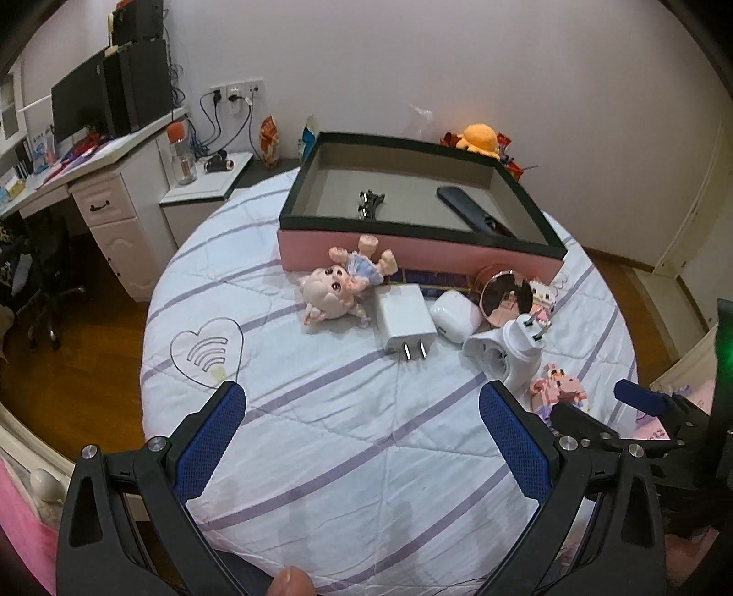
The additional distance from the camera to the spot at pixel column 521, row 110, beyond the spot at pixel column 326, row 145, is 54 cm.
The camera depth at the spot at pixel column 347, row 123 is 102 cm.
Seen from the camera, the spot at pixel column 248, row 162 lies at a depth of 106 cm.
From the viewpoint of this photo, the spot at pixel column 416, row 312 is 22 cm away.
The direct distance between the spot at pixel column 416, row 312 and the spot at pixel column 248, row 162 works out to 117 cm.
Along the camera's viewing axis, the spot at pixel column 300, row 330 is 22 cm out.
Measured from the camera, the spot at pixel column 365, row 256 is 22 cm away.
